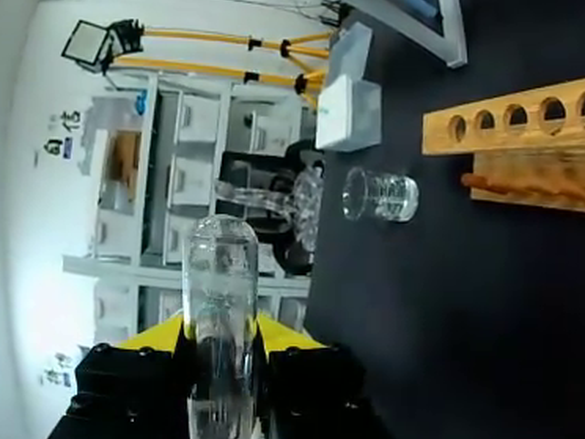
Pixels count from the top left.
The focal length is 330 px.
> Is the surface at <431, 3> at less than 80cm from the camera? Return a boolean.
True
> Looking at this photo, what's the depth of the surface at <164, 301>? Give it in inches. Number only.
69.7
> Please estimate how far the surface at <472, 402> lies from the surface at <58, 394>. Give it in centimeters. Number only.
320.0
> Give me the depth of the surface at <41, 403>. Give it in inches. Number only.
81.9
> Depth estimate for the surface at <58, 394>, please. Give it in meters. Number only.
2.119
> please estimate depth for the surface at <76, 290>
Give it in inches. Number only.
81.9
